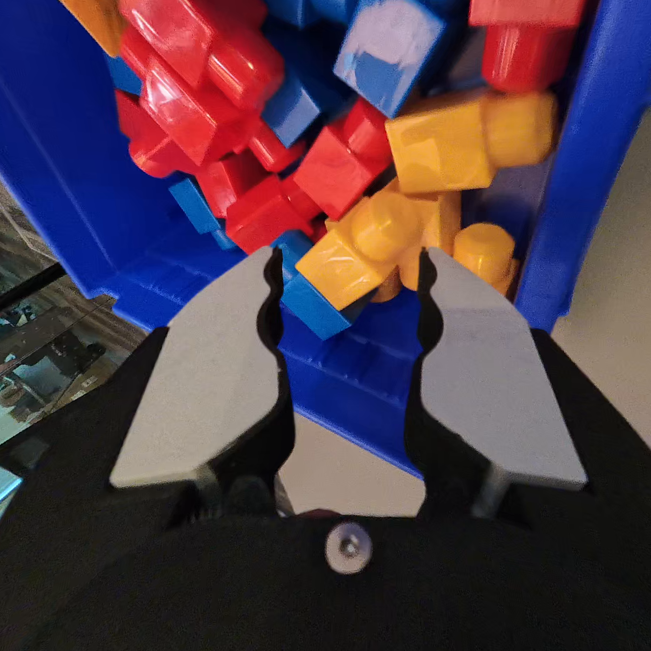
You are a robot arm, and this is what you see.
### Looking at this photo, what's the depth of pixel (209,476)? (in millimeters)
67 millimeters

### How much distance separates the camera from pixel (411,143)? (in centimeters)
14.0 centimeters

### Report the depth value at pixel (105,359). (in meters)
4.933 meters

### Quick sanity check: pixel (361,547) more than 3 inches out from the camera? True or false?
false

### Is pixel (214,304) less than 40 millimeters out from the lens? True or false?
false

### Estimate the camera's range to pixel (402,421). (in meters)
0.187 meters

